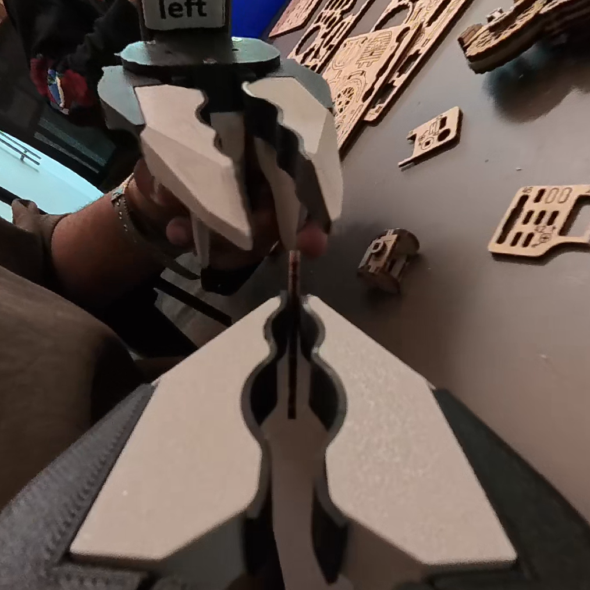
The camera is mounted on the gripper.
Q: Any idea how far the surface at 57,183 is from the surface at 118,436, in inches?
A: 199.2 inches.
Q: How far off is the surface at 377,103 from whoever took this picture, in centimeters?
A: 30.0 centimeters.
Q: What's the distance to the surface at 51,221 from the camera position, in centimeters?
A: 38.6 centimeters.
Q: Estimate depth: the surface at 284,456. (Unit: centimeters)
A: 20.2 centimeters.
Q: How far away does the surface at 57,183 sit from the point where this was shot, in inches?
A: 178.0 inches.
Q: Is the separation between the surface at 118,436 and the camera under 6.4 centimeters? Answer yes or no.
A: No.
